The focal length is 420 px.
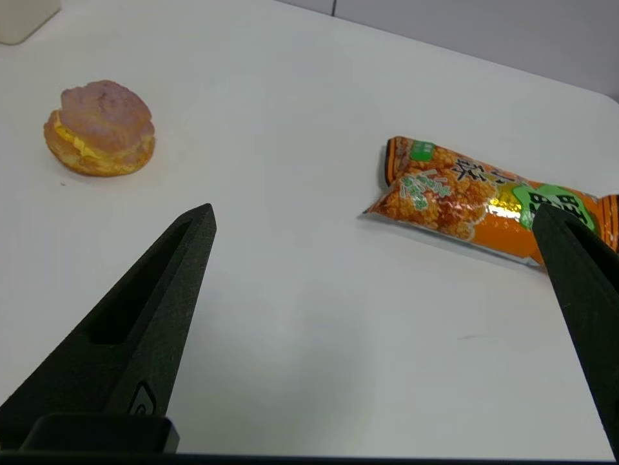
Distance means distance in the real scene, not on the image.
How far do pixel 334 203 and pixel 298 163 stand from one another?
5.4 centimetres

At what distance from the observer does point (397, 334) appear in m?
0.296

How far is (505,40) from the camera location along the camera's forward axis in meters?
0.514

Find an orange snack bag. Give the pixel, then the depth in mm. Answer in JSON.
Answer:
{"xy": [489, 206], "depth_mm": 321}

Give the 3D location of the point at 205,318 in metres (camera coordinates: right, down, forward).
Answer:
(-0.071, 0.059, 0.291)

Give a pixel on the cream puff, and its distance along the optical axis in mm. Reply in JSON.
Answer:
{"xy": [99, 128], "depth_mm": 320}

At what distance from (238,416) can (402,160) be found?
238 mm

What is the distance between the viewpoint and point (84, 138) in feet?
1.053

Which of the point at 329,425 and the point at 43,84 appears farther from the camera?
the point at 43,84

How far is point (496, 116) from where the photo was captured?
0.469 metres

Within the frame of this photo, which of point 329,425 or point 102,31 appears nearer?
point 329,425

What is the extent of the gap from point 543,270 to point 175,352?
0.339 m

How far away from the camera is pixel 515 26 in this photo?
49.8 cm

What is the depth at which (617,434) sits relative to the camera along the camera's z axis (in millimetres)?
75

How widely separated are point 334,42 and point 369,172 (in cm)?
22.1

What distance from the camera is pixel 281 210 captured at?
1.156ft

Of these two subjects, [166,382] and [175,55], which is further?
[175,55]

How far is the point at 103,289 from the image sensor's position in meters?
0.295

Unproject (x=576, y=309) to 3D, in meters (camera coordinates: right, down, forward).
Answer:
(0.061, 0.017, 0.091)
